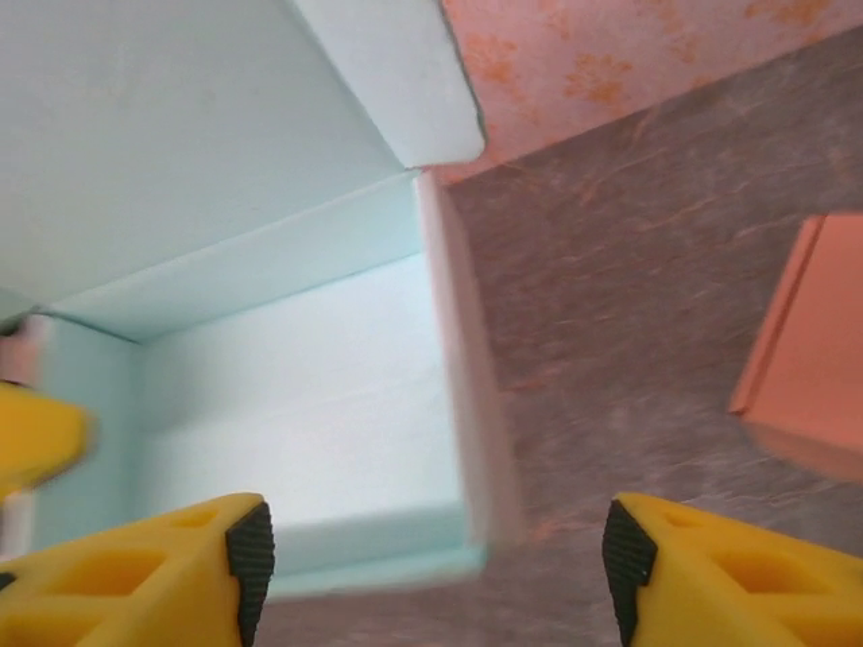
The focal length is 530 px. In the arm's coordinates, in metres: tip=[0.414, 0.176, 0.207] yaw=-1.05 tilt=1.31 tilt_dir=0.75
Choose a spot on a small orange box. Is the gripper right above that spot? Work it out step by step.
Small orange box: pixel (809, 337)
Going straight down, the gripper lands: below the picture
Offset right in the picture ~ 0.073 m
Offset up in the picture ~ 0.102 m
Picture right, in the arm's axes = (cos(yaw), sin(yaw)) = (cos(-1.05), sin(-1.05)) = (0.498, -0.867)
Picture up, in the arm's axes = (-sin(yaw), cos(yaw)) = (0.867, 0.498)
Move = offset right * picture right + offset up * picture up = 0.073 * (0.498, -0.867) + 0.102 * (0.867, 0.498) = (0.125, -0.012) m
New position = tip + move = (0.414, 0.176) + (0.125, -0.012) = (0.539, 0.164) m
Length of the move = sqrt(0.125**2 + (-0.012)**2) = 0.126 m
Lined up (within 0.02 m)? 0.126 >= 0.02, so no
